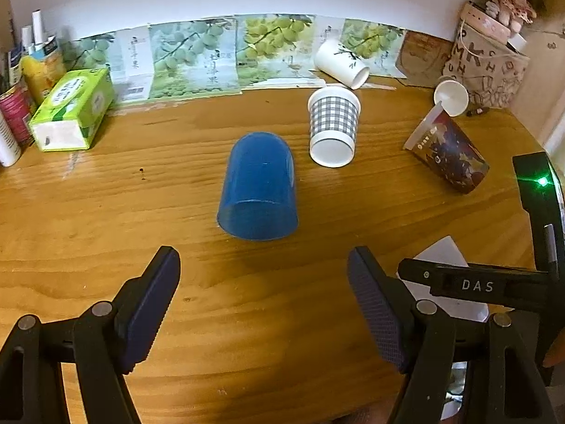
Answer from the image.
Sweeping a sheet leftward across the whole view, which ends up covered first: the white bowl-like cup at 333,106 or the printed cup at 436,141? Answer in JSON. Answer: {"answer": "the printed cup"}
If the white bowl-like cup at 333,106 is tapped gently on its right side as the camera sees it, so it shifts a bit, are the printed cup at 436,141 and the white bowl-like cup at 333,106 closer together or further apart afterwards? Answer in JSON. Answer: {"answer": "further apart"}
